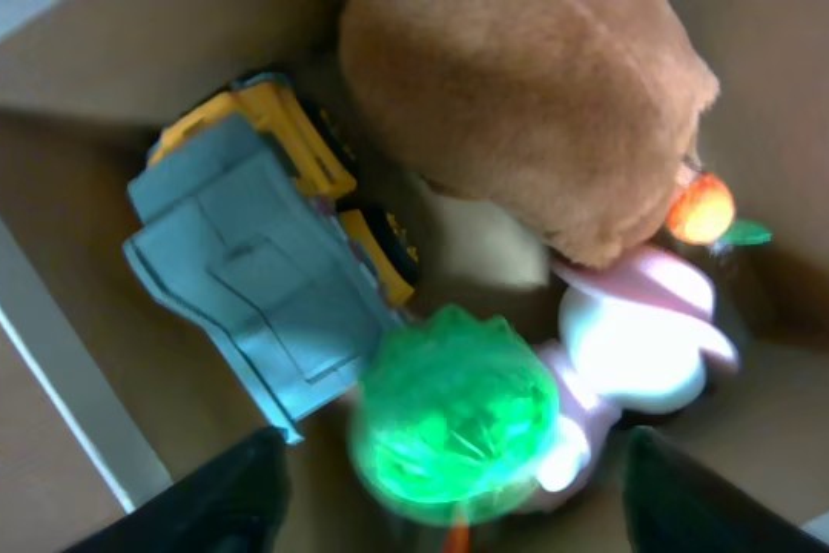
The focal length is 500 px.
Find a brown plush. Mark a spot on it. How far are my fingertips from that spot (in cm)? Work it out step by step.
Where the fingertips would meet: at (442, 454), depth ≈ 9.5 cm
Brown plush: at (536, 109), depth ≈ 12.1 cm
Forward = object depth - fingertip depth = 12.1 - 9.5 = 2.6 cm
Right of the fingertips ≈ 2.2 cm
Down from the fingertips ≈ -7.4 cm
Total distance = √(forward² + right² + down²) = √(2.6² + 2.2² + (-7.4)²) = 8.1 cm
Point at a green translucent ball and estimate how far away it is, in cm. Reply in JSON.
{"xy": [452, 407], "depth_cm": 11.5}
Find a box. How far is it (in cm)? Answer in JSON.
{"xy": [28, 338], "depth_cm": 10.4}
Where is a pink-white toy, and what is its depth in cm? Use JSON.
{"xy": [644, 338], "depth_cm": 15.4}
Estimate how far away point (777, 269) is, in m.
0.18
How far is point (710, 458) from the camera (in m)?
0.15
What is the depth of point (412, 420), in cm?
11.6
